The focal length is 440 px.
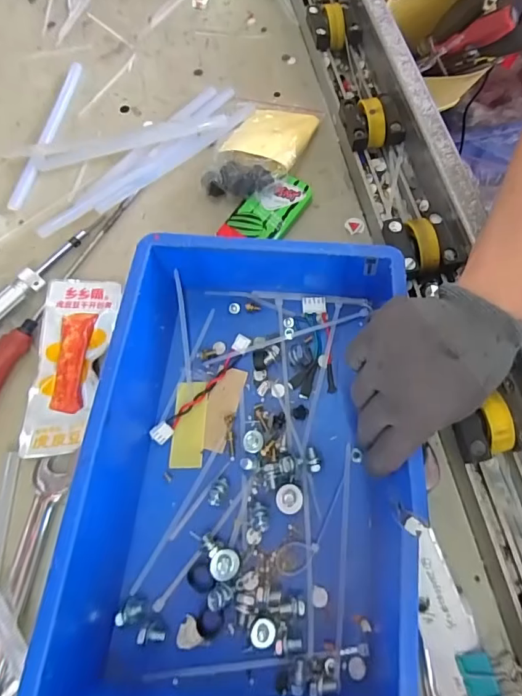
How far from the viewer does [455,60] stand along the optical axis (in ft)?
1.482

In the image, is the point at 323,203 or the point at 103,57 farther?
the point at 103,57

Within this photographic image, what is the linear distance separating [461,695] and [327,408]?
0.619 feet

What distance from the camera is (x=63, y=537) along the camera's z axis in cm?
29.5

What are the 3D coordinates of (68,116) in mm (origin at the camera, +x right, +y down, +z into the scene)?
(-213, -269, 486)

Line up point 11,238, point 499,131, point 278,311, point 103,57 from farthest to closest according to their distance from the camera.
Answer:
point 499,131 → point 103,57 → point 11,238 → point 278,311

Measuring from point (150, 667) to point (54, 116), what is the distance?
515 millimetres

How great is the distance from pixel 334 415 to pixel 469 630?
0.521 ft

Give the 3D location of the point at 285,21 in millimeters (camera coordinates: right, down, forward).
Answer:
(32, -426, 498)

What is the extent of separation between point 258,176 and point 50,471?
0.966 ft

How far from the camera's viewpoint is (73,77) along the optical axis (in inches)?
19.83

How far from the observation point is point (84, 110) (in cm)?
49.0

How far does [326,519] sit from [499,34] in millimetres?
523

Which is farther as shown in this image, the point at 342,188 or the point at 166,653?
the point at 342,188

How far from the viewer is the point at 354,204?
1.381 ft

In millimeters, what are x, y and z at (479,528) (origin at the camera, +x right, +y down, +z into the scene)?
(165, 125, 344)

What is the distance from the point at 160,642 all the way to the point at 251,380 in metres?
0.177

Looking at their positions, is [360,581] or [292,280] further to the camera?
[292,280]

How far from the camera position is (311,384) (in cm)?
37.8

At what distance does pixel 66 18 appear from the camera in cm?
54.4

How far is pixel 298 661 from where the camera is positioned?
1.094 feet

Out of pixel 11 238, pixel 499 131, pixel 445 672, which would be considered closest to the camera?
pixel 445 672

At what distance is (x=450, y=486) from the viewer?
0.350m
